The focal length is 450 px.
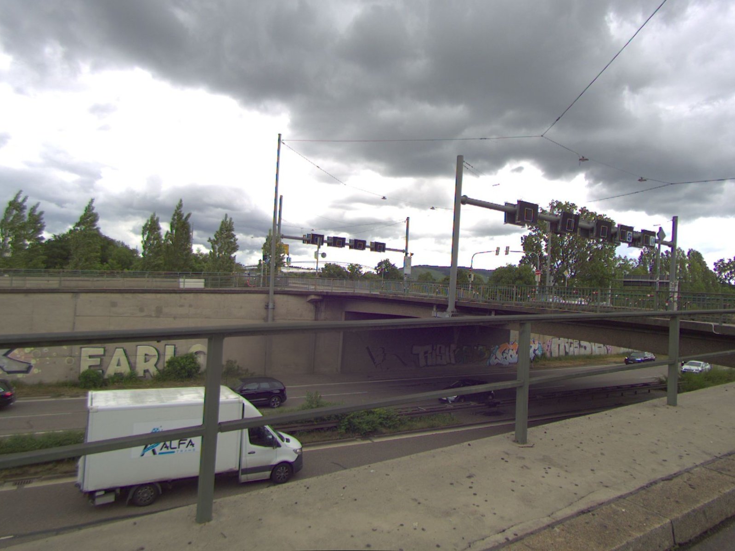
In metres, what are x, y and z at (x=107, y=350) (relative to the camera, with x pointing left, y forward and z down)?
(17.14, 29.08, 4.72)

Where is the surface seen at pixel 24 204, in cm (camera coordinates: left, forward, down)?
(2798, 3580, -558)

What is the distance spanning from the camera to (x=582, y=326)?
68.1 feet

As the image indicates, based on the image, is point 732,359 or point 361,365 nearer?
point 732,359

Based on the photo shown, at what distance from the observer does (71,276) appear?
33.4m

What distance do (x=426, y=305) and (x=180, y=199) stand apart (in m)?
31.4

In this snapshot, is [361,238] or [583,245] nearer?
[361,238]

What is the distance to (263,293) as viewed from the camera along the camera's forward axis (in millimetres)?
34865

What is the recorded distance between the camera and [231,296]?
33548mm

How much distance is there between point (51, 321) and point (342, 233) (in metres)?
35.5

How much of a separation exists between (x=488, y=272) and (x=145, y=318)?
60926mm

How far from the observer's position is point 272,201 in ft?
114

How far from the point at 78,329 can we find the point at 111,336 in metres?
1.95

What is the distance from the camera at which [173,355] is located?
3085cm

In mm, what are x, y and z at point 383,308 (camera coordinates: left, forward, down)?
(-1157, 33388, 2343)

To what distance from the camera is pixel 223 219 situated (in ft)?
148

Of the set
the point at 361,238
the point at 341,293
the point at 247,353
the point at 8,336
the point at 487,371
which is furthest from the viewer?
the point at 361,238

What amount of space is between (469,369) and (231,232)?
2662 cm

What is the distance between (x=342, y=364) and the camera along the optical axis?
38344mm

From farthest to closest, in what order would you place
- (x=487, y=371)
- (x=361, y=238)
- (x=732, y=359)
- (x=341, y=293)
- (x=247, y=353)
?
1. (x=361, y=238)
2. (x=487, y=371)
3. (x=341, y=293)
4. (x=247, y=353)
5. (x=732, y=359)

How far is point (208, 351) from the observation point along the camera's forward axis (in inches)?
1283

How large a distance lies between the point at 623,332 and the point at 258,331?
2459cm

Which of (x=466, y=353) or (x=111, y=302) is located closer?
(x=111, y=302)
